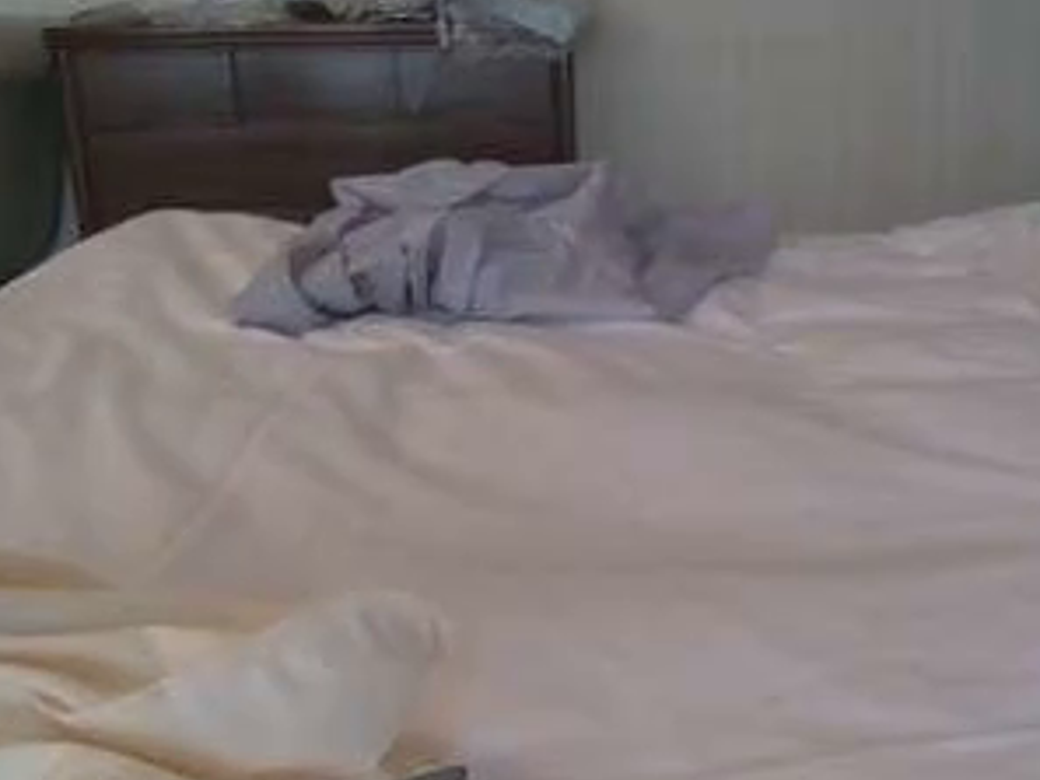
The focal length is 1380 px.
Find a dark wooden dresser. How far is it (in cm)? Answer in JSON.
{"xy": [187, 120], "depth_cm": 307.8}
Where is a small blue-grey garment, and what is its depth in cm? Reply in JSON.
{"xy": [456, 243], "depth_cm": 123.6}
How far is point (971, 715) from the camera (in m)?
0.53
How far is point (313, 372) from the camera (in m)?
1.01
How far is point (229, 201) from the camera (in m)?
3.14
